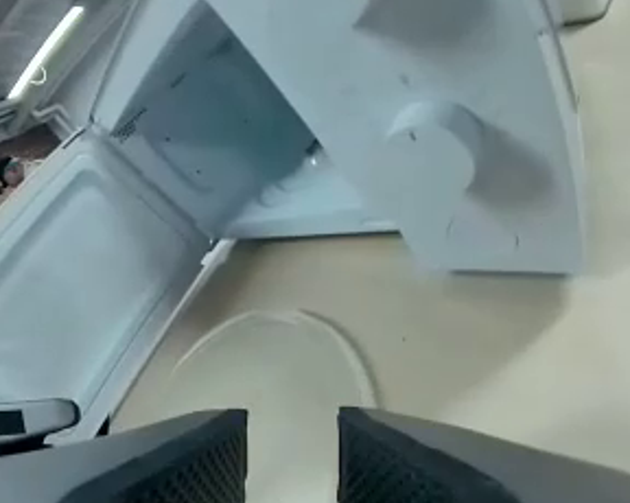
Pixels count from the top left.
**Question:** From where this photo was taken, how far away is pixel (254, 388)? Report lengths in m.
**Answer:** 0.254

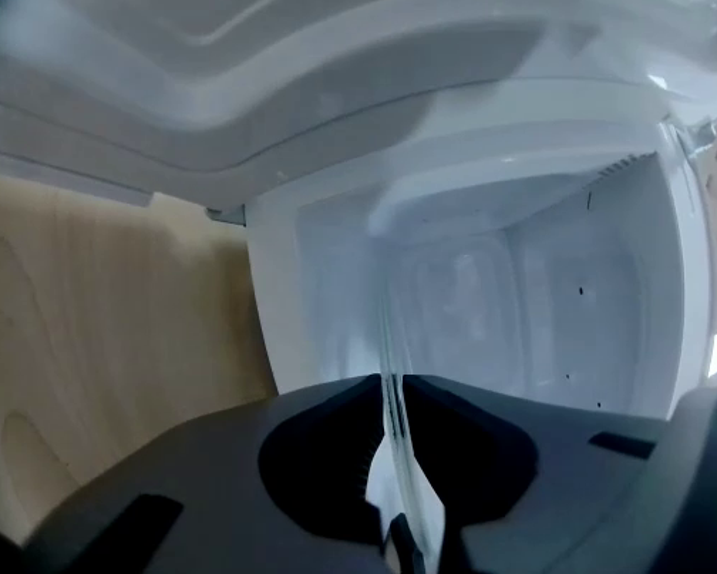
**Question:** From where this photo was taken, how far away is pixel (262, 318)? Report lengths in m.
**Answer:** 0.102

